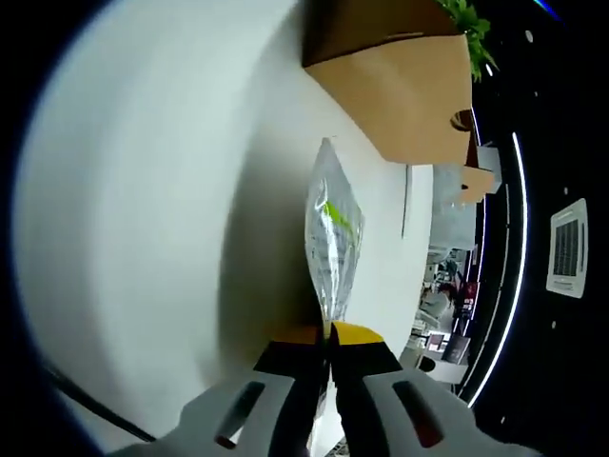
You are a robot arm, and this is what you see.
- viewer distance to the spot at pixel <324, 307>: 8.4 cm
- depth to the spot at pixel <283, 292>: 10.8 cm
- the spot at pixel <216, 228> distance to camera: 7.4 cm
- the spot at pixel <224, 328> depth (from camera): 7.8 cm
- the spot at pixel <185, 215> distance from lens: 6.3 cm
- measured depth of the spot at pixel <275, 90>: 8.7 cm
